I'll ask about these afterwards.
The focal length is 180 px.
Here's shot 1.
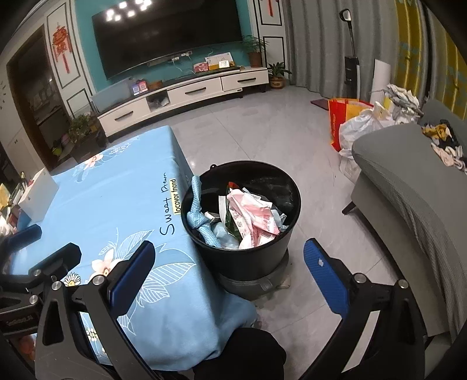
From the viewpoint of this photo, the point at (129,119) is 1.62 m away.
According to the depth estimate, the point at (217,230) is 0.34 m from the camera.
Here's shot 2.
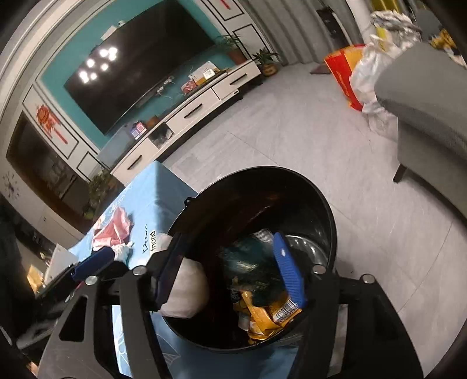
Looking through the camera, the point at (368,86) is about 0.45 m away.
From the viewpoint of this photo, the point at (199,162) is 1.37 m away.
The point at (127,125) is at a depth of 1.65 m.
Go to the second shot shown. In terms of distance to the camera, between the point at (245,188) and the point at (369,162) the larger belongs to the point at (369,162).
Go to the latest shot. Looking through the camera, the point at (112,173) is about 1.67 m away.
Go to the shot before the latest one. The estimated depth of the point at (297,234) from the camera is 0.71 m.
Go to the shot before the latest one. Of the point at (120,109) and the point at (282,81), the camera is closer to the point at (120,109).
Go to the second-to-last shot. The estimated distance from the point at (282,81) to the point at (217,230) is 2.42 m.
